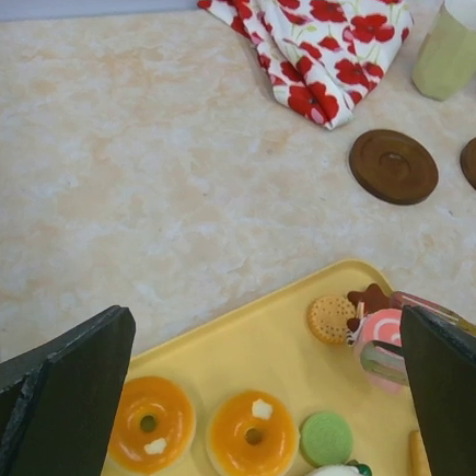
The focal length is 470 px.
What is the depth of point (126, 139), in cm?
51.2
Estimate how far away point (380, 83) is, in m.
0.651
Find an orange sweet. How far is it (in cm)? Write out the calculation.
Pixel: (155, 415)
Edge pixels: (142, 473), (166, 379)
Span in the image = sqrt((166 - 142)^2 + (473 - 379)^2) = 97 px
Physical span: about 6.6 cm
Distance = focal length * physical span / span in the image = 470 * 6.6 / 97 = 32.0 cm
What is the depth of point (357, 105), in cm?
61.8
